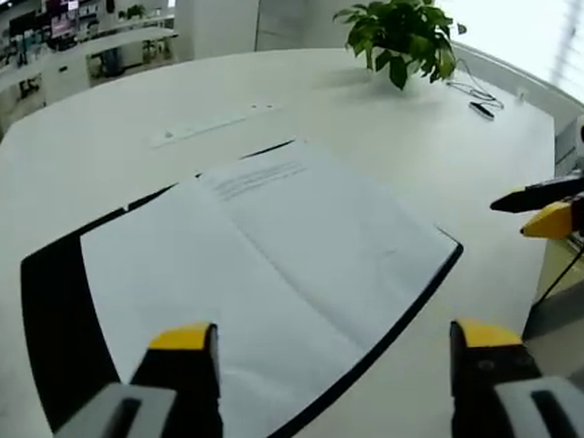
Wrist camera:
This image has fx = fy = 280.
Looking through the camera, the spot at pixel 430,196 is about 0.387m away.
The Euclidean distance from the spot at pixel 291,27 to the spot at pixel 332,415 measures 3.524m.
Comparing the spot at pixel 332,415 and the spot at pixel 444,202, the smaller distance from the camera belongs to the spot at pixel 332,415.
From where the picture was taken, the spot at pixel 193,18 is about 2.074m away.
